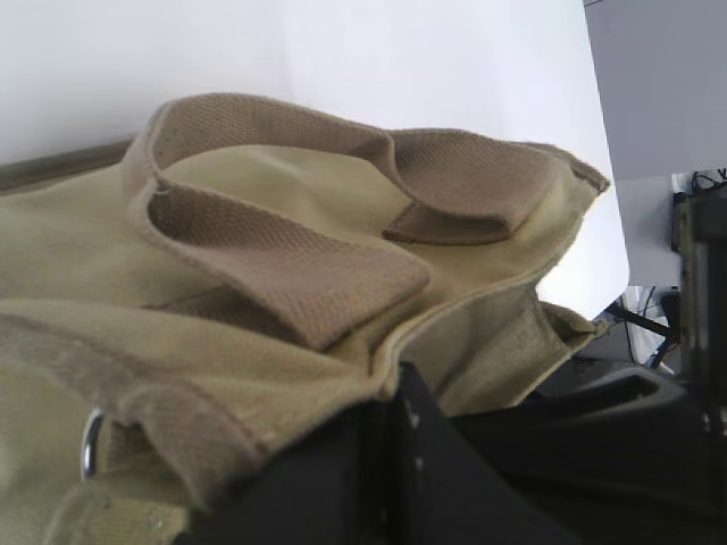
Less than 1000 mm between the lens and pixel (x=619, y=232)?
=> yes
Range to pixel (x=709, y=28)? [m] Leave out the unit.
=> 0.781
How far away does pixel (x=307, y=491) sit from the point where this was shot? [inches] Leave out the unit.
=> 2.8
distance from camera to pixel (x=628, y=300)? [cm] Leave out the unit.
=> 139.0
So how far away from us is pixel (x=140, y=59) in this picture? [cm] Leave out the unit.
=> 29.7
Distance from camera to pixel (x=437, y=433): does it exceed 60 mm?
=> yes
